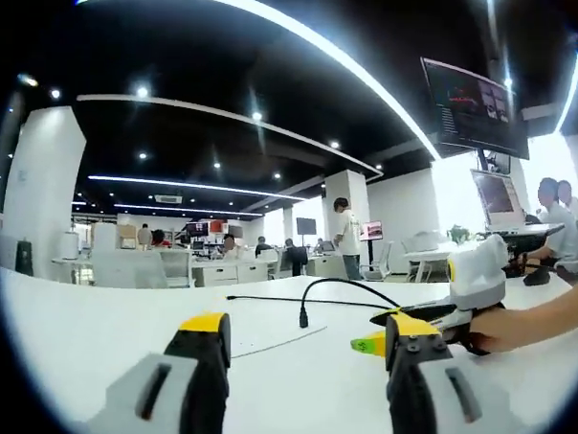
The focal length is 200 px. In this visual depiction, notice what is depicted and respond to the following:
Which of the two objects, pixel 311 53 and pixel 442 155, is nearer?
pixel 311 53

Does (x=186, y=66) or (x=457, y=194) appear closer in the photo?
(x=186, y=66)

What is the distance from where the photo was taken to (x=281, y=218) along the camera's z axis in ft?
21.93

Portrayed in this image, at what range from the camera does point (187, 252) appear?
6.111ft

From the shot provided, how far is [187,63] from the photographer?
1624 millimetres

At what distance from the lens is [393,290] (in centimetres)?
57.2

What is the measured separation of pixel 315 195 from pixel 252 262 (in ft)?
14.50

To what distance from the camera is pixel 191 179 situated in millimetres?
4931

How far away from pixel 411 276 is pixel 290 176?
12.968 feet

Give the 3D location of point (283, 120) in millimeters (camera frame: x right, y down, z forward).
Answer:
(-105, -1572, 3027)

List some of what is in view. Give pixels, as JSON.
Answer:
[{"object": "cable", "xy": [303, 319]}]

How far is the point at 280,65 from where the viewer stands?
1.90 metres

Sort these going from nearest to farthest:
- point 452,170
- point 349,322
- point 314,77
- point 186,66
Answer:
point 349,322 → point 186,66 → point 314,77 → point 452,170

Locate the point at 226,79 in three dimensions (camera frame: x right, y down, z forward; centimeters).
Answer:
(-82.7, -172.4, 204.1)

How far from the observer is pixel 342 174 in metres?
4.51

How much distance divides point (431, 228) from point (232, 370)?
516.6cm

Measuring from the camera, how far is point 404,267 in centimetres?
446.6

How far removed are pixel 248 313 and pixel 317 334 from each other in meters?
0.21
